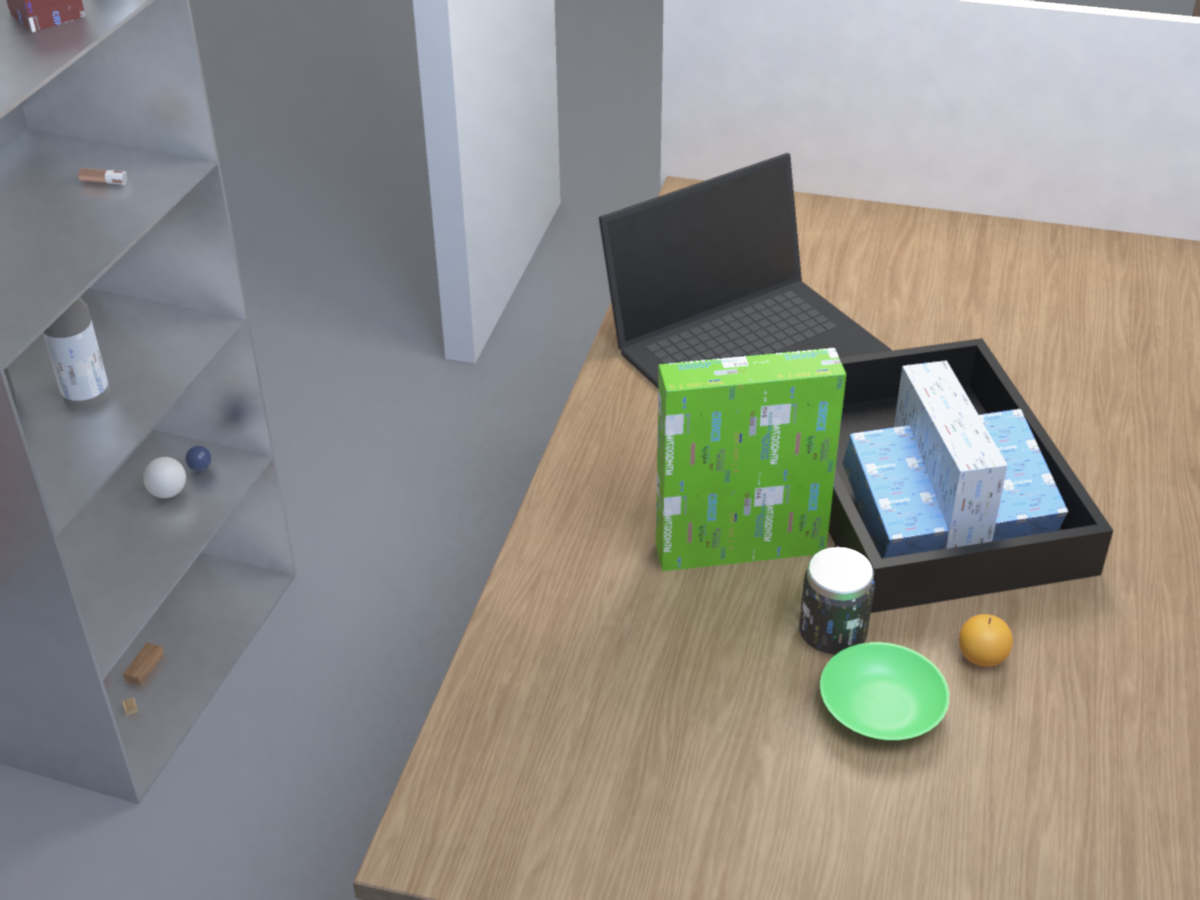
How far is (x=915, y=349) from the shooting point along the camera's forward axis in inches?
84.47

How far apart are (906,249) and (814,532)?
0.731 m

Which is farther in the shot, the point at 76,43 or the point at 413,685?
the point at 413,685

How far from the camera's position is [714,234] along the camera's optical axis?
2.276 meters

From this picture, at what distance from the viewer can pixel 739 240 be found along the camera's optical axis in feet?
7.557

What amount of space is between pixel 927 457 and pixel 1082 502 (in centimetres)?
19.3

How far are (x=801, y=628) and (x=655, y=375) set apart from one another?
0.520m

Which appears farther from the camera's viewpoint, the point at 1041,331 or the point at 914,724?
the point at 1041,331

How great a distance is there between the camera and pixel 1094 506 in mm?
1897

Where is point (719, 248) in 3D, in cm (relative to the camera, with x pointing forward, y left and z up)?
(228.9, -17.5, 29.5)

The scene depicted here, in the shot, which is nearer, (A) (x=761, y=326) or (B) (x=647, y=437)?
(B) (x=647, y=437)

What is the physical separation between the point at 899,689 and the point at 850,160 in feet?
3.550

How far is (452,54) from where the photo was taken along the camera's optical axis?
2847mm

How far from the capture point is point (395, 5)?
4.669m

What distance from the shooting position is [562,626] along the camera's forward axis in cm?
185.6

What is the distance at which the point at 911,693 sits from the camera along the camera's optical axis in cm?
176.5

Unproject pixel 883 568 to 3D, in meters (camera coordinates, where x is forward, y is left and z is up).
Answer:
(1.821, -0.330, -0.138)
